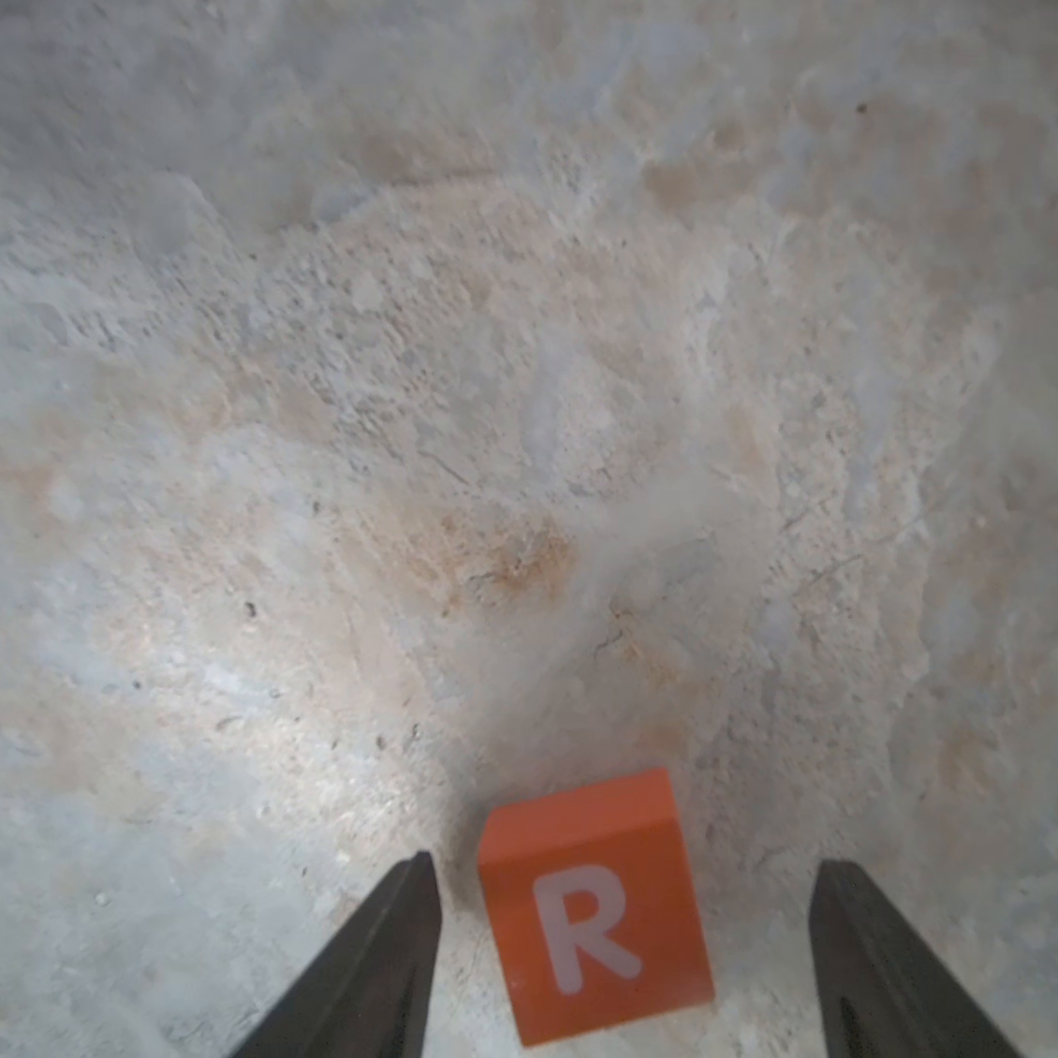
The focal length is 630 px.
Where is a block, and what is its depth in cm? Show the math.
Position in the image: (583, 857)
Edges: (493, 932), (691, 883)
Size in pixels = sqrt((691 - 493)^2 + (932 - 883)^2) = 204 px
True size ≈ 3.0 cm
Distance = focal length * true size / size in pixels = 630 * 3.0 / 204 = 9.3 cm
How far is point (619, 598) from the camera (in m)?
0.11
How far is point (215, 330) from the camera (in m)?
0.10
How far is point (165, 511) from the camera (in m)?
0.10
